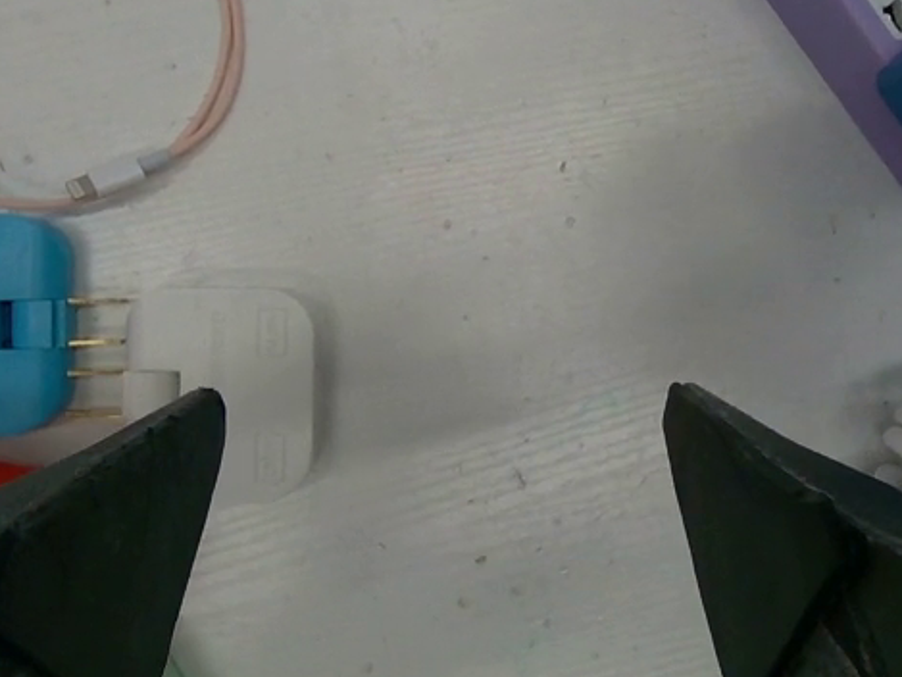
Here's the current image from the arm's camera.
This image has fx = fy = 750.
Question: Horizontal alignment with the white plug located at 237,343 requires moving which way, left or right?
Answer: left

